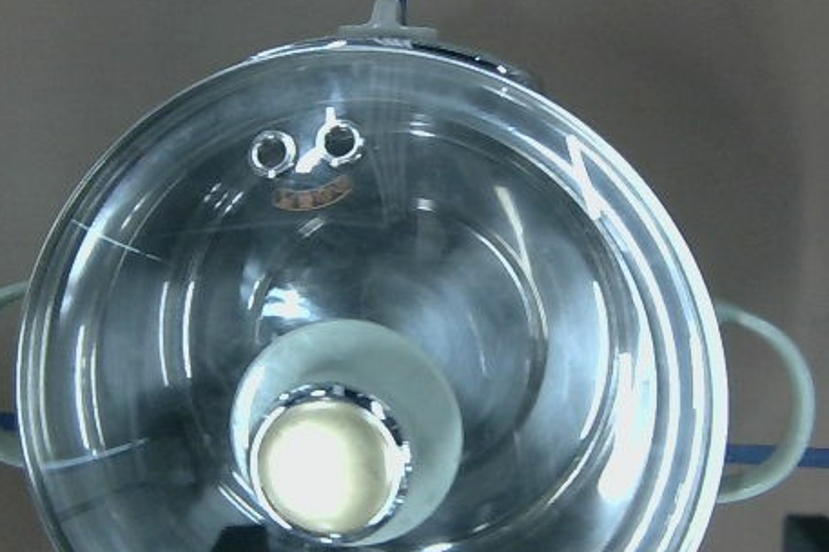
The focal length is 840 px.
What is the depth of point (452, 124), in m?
0.300
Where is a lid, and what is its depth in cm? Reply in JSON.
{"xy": [358, 253], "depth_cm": 35.2}
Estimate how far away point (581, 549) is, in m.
0.310
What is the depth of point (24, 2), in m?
0.411
